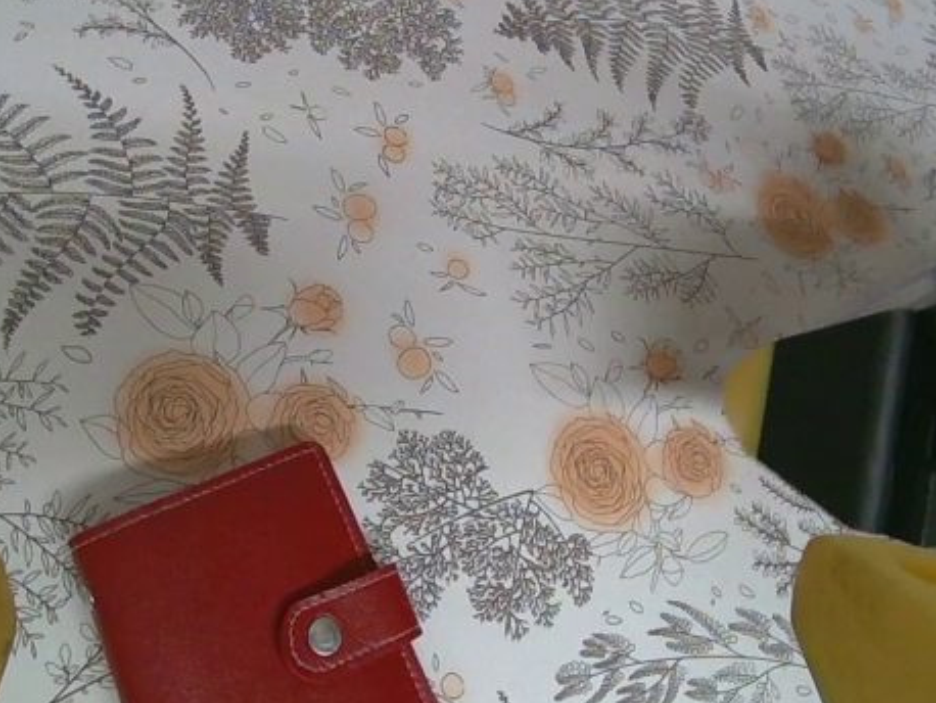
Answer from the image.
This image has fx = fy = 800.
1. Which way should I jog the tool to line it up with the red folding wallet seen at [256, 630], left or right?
left
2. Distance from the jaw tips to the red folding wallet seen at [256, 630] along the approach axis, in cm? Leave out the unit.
8.2
